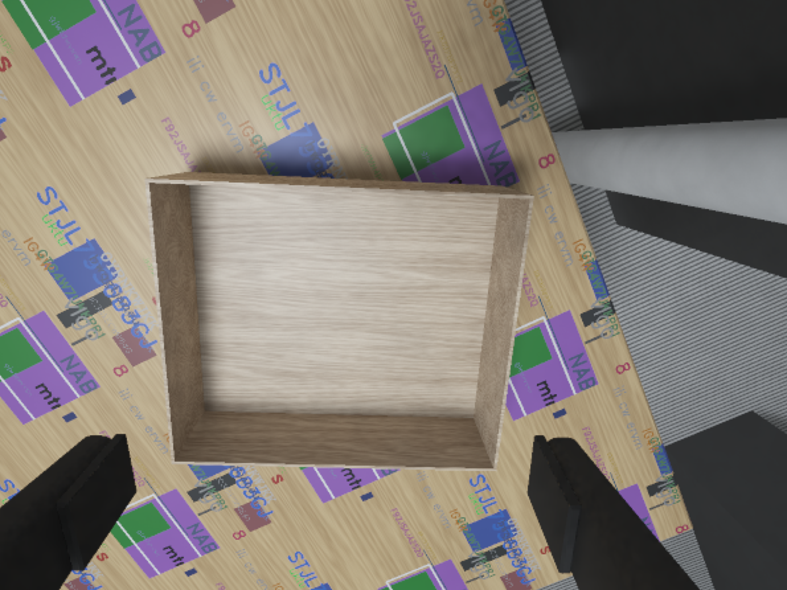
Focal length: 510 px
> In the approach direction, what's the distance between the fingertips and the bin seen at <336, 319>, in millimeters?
Approximately 257 mm.
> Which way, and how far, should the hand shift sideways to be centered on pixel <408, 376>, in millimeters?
Around 31 mm to the right.
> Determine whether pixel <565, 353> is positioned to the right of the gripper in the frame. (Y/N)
Y.
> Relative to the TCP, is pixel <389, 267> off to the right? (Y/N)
Y.
